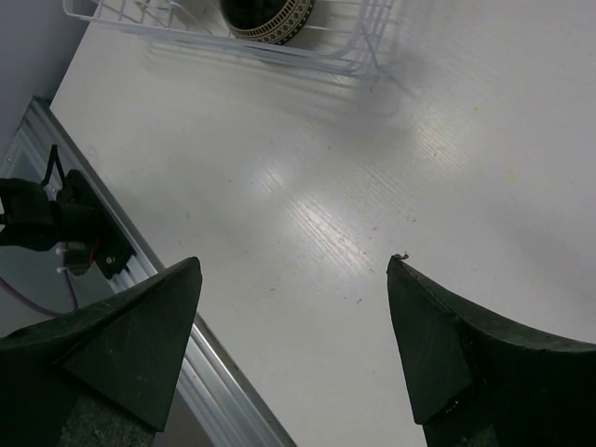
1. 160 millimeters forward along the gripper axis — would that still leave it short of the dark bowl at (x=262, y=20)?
yes
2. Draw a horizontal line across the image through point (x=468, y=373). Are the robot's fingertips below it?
no
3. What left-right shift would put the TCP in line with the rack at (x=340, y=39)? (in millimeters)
42 millimeters right
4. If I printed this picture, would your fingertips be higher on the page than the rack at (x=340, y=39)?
no
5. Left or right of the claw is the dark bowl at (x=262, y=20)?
left
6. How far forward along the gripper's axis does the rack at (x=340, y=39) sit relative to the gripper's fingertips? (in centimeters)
33.8 centimeters
